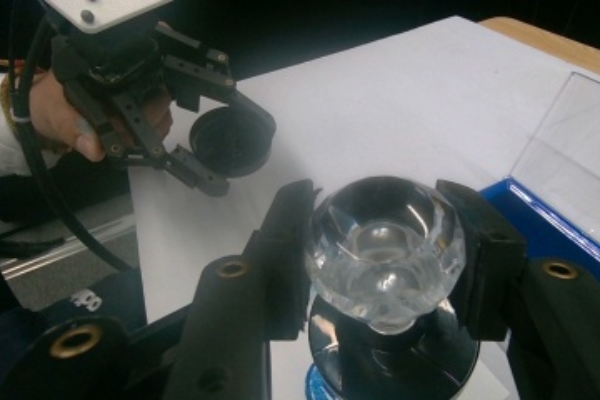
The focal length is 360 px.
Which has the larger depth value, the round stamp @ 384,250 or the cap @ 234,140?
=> the cap
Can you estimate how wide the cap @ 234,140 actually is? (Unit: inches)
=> ~2.1 inches
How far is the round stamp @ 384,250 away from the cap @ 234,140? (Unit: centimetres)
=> ~19.6 centimetres
